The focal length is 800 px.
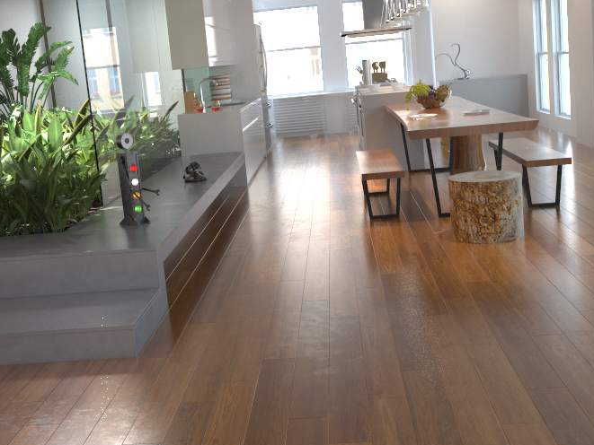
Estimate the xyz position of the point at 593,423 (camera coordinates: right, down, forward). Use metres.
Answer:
(0.97, 0.65, 2.69)

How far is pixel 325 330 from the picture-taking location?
3773 mm

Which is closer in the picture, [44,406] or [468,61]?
[44,406]

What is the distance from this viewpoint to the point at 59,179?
5209 millimetres

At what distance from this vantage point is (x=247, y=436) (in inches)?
109

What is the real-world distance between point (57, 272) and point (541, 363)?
245cm

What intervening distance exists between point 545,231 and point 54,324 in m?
3.24

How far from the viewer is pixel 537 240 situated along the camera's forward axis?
5100mm

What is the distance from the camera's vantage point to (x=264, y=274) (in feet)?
15.9

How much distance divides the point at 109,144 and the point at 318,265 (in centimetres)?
191

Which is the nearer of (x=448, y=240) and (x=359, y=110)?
(x=448, y=240)

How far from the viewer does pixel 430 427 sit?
9.00 ft

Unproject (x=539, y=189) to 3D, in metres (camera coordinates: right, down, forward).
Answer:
(2.03, -0.28, 6.79)

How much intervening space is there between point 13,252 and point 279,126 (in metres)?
9.25

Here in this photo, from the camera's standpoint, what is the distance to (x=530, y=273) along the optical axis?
442 centimetres

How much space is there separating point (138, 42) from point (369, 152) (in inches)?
89.5

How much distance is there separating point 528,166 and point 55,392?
3880 mm

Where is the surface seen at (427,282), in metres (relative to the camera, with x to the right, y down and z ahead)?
(0.71, 0.32, 4.41)

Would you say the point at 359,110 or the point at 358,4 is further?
the point at 358,4

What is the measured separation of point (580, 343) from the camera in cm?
338

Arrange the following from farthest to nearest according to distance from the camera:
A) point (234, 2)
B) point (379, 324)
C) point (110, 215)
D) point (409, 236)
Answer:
point (234, 2), point (409, 236), point (110, 215), point (379, 324)

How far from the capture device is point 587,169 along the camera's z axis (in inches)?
299

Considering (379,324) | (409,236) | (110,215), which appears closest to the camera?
(379,324)
